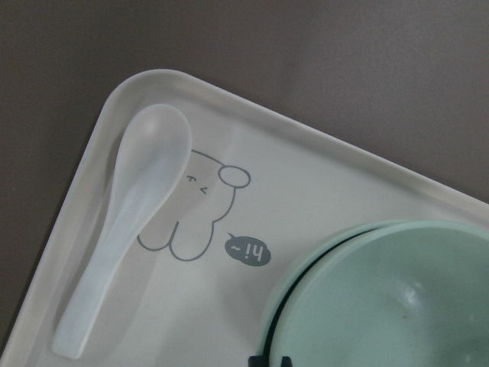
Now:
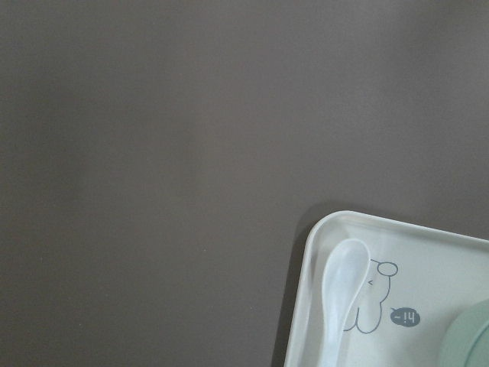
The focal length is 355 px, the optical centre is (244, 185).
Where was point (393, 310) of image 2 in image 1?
[231, 236]
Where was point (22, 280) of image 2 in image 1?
out of view
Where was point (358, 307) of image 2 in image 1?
[178, 222]
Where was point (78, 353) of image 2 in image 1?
out of view
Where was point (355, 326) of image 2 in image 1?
[167, 248]
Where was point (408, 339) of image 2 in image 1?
[246, 280]
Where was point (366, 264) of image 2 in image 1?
[186, 148]
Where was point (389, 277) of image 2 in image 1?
[234, 188]
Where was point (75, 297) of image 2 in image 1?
out of view
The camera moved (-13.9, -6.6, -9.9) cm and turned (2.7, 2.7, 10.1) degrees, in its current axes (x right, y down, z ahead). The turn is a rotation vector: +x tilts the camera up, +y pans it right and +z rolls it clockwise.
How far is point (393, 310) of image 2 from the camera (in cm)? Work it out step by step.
Same point in image 1: (231, 236)
Lens distortion: small
Corrected for the turn = (231, 236) rotated by (-2.7, -2.7, -10.1) degrees = (225, 256)
Disparity in x = 225 - 393 = -168 px
Pixels from centre = 225 - 244 = -19 px
Depth = (focal length · move right - pixels from centre · move ahead) / disparity = (355 · (-13.9) - (-19) · (-9.9)) / (-168) = (-4934.5 - 188.1) / (-168) = -5122.6 / (-168) = 30.5 cm
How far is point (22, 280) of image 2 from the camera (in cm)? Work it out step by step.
Same point in image 1: out of view, so can't triangulate
Estimated depth ≈ 26.2 cm
